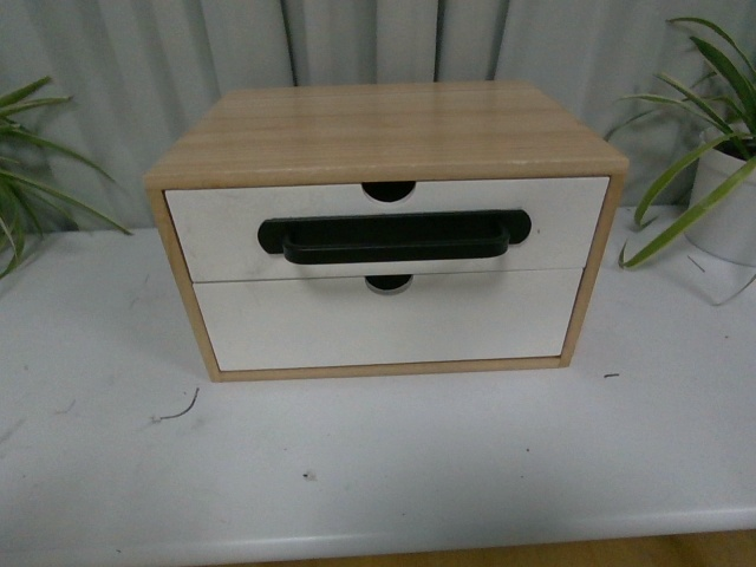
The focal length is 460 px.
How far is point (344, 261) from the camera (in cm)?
34.8
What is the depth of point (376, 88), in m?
0.57
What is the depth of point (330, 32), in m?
0.53
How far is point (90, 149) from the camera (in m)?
0.61
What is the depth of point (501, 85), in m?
0.57
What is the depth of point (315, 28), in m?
0.53
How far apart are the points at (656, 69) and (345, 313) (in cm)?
52.8
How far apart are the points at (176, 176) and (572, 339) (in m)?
0.36
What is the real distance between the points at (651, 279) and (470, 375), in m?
0.32
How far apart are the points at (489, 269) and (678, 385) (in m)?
0.23
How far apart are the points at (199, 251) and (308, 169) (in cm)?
10.8
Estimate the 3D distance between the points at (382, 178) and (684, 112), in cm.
49.0
